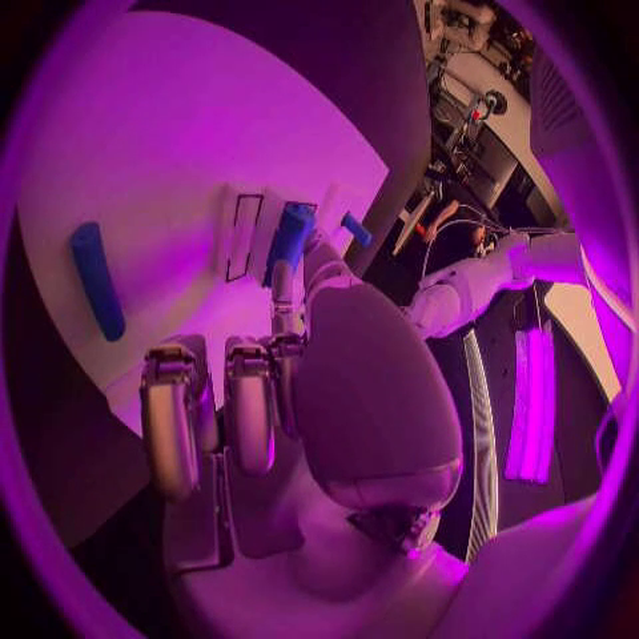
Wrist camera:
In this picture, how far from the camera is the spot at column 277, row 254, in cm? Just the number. 13.5
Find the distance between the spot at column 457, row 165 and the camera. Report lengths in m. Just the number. 0.412
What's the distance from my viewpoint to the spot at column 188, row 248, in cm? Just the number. 9.2
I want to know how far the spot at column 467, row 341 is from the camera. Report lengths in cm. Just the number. 230.1
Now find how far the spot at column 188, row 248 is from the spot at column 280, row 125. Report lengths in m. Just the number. 0.085
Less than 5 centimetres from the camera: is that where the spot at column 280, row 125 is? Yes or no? No.
